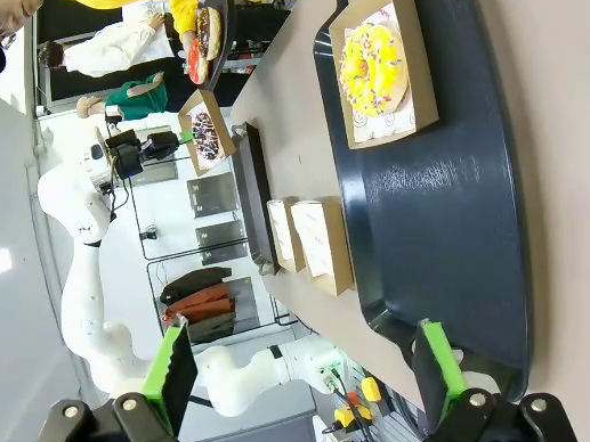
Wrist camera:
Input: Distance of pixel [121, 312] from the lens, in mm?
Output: About 4190 mm
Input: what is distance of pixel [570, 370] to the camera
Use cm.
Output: About 24.8 cm
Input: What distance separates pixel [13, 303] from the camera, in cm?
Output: About 276.6 cm
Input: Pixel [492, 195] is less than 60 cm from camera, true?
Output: Yes
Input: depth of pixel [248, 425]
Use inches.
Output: About 177.3 in
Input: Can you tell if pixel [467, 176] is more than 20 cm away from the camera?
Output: Yes
